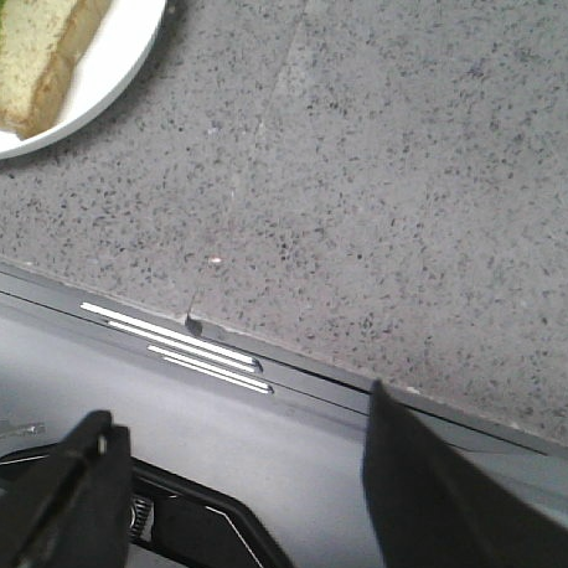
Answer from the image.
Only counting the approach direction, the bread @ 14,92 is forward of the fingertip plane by 18.1 cm.
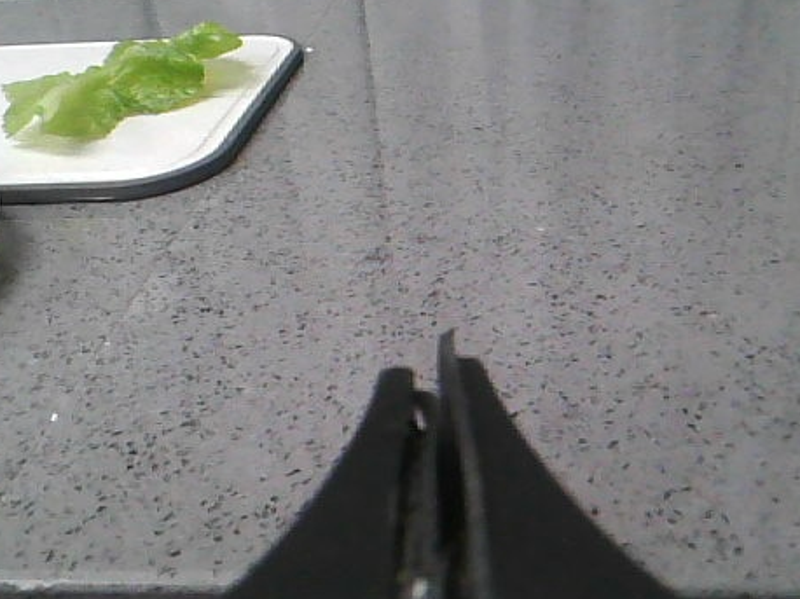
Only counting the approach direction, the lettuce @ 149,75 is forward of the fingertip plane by 37.1 cm.
